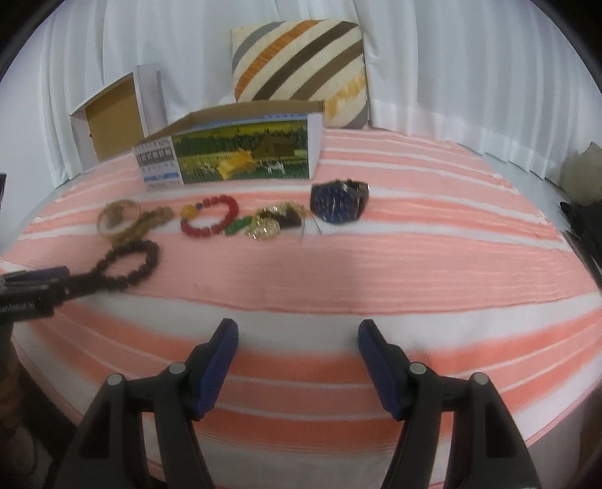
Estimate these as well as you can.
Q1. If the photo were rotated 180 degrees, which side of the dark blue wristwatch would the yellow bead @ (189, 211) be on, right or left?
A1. right

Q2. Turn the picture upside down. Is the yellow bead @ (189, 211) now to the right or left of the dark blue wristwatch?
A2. right

